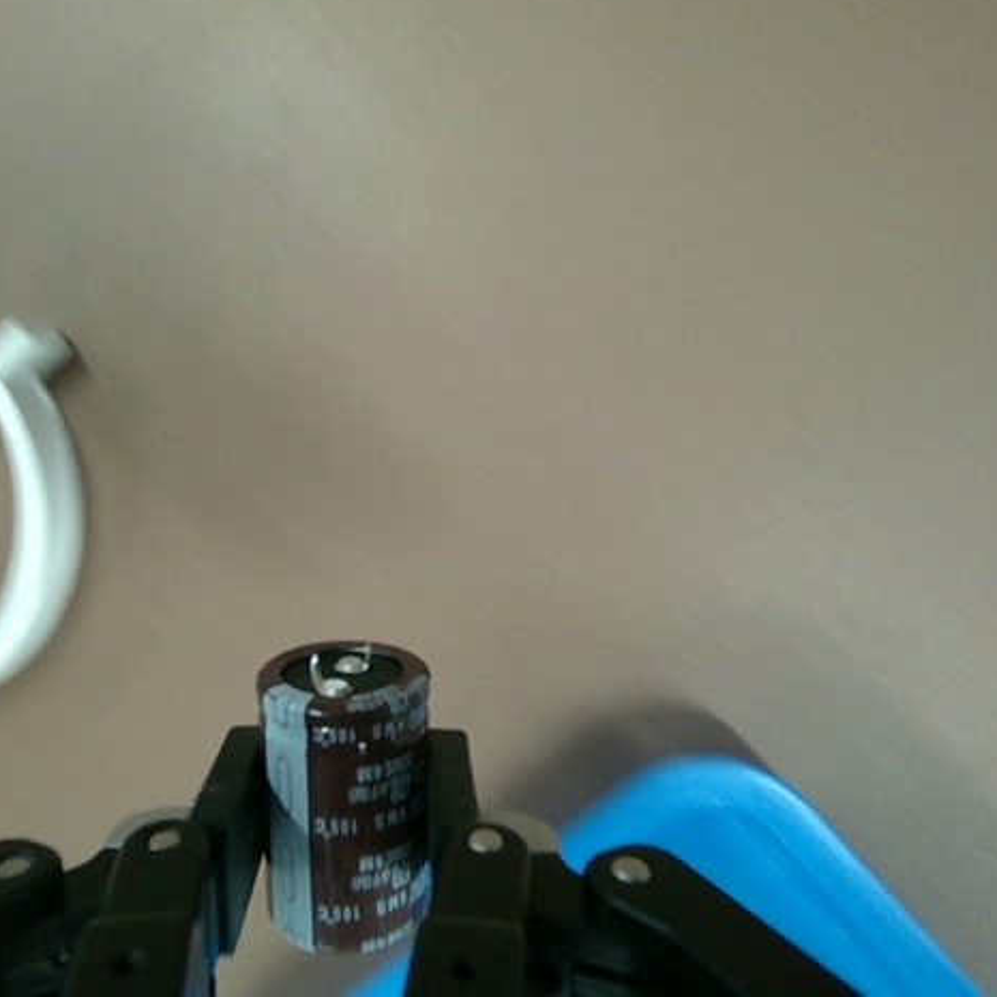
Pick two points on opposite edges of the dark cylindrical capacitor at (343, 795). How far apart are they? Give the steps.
Real size ≈ 5.4 cm
Endpoints: (343, 642), (343, 950)
Apparent size = 950 − 642 = 308 px
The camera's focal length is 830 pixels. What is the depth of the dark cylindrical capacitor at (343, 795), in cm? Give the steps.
Depth = focal length × real size / apparent size = 830 × 5.4 / 308 = 14.6 cm
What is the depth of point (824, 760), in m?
0.275
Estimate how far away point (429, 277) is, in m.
0.283
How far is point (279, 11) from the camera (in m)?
0.283
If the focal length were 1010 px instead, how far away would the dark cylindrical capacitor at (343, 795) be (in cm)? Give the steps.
Depth = focal length × real size / apparent size = 1010 × 5.4 / 308 = 17.7 cm
